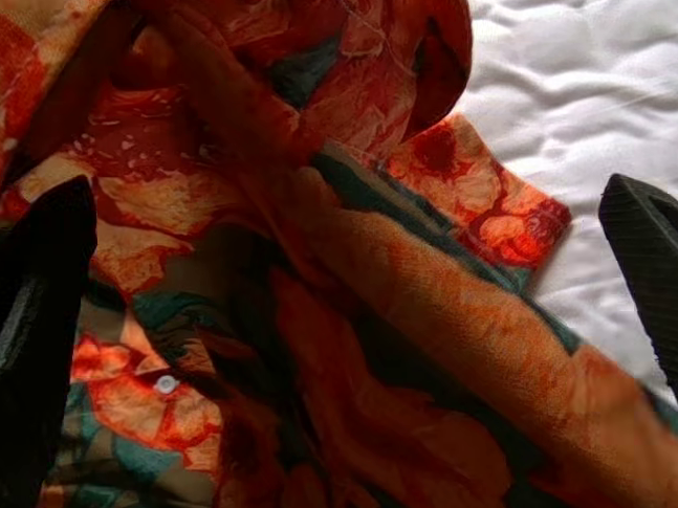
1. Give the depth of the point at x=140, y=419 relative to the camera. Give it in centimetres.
Roughly 45.9 cm.
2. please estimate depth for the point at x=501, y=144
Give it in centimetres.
The camera is 52.2 cm from the point at x=501, y=144.
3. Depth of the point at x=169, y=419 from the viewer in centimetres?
Depth: 46.0 cm.
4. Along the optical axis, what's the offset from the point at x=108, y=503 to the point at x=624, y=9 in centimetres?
by 10.2 cm
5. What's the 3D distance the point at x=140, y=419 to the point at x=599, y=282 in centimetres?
That's roughly 32.9 cm.
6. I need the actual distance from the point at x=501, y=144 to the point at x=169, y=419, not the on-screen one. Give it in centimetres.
~31.5 cm
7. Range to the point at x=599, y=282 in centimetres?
It's about 48.1 cm away.
